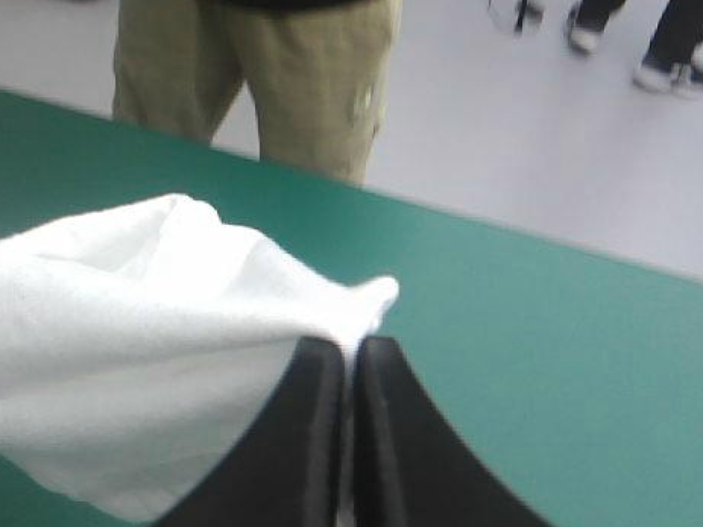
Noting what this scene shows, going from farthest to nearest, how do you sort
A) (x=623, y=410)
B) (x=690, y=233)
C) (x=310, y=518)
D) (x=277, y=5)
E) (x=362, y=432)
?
(x=690, y=233) > (x=277, y=5) > (x=623, y=410) > (x=362, y=432) > (x=310, y=518)

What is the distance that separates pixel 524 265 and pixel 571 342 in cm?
8.8

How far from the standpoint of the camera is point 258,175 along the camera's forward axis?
2.471ft

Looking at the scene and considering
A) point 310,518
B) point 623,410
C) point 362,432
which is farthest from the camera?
point 623,410

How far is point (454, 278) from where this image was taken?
701mm

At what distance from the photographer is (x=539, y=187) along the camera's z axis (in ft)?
6.236

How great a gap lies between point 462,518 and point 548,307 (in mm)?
645

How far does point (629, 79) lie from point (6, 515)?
2182mm

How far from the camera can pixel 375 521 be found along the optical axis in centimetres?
8.1

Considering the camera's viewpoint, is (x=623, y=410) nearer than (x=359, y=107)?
Yes

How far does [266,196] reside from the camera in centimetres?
73.6

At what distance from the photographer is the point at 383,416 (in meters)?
0.094

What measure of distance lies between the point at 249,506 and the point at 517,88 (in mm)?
2211

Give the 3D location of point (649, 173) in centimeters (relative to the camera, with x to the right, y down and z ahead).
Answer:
(78.7, -23.9, 199.4)

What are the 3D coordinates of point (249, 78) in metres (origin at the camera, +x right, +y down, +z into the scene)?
(-0.136, -0.247, 0.981)

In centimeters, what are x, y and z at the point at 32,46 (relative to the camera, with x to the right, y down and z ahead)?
(-92.6, -63.0, 212.9)

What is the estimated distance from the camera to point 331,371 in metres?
0.105

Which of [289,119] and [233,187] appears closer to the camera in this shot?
[233,187]

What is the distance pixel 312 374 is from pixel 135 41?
96.8cm

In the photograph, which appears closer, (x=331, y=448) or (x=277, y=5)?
(x=331, y=448)

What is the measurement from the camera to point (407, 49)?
222.4cm

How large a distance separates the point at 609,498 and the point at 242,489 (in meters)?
0.567

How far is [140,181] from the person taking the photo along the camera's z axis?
2.382ft
